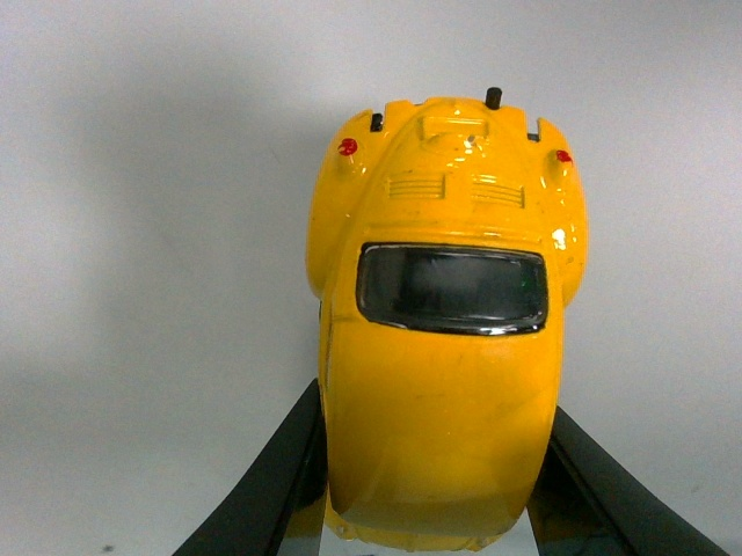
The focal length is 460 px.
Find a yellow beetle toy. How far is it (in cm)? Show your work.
Pixel: (446, 335)
Opposite edges: (320, 324), (564, 324)
Size in the image = 564 − 320 = 244 px
True size ≈ 3.8 cm
Distance from the camera = focal length × true size ÷ size in the image = 460 × 3.8 ÷ 244 = 7.2 cm
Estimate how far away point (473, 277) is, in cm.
6.7
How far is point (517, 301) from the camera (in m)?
0.068
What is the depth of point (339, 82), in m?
0.131
